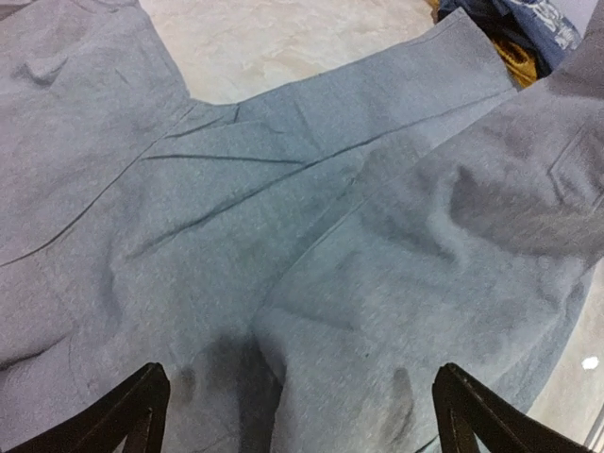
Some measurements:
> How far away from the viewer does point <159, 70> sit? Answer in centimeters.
Roughly 21.8 centimeters.
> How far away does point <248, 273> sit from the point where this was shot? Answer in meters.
0.184 meters.
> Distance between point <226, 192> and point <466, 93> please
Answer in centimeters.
Looks like 27.4 centimeters.
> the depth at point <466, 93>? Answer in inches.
Maybe 11.6 inches.
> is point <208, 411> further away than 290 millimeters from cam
No
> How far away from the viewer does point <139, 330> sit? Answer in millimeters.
Roughly 141 millimeters.
